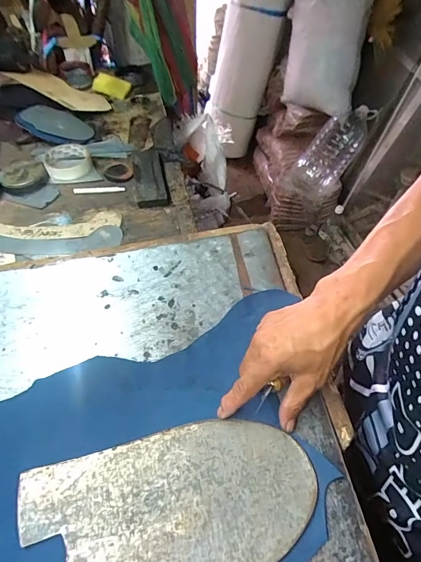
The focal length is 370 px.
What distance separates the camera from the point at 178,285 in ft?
1.610

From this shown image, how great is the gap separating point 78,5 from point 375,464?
1663 mm

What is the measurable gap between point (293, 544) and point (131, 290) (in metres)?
0.327

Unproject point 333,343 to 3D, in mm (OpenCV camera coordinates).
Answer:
(112, 57, 337)

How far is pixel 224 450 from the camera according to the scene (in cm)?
36.6

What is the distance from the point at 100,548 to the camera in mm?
319

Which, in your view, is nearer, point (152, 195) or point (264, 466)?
point (264, 466)

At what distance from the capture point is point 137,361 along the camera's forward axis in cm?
43.0

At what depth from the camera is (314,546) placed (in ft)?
1.047

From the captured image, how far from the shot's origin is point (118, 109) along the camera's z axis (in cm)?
87.4

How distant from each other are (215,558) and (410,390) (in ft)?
0.722

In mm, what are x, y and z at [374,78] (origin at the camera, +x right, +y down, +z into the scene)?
(731, -906, 1654)

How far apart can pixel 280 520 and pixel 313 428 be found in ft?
0.297

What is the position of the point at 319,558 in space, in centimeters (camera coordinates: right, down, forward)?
(9.3, 23.6, 31.5)

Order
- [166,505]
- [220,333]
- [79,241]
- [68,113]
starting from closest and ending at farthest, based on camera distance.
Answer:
[166,505] → [220,333] → [79,241] → [68,113]

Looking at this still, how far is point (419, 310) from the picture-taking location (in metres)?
0.310

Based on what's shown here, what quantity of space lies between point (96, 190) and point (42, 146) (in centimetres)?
23.3

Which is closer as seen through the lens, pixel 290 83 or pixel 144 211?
pixel 144 211

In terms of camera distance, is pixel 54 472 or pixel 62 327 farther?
pixel 62 327

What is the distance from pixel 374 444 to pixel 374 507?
0.077 metres

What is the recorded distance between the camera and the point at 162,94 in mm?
932

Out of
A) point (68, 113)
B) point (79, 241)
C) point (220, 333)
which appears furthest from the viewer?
point (68, 113)

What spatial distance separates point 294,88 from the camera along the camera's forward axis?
171.0cm
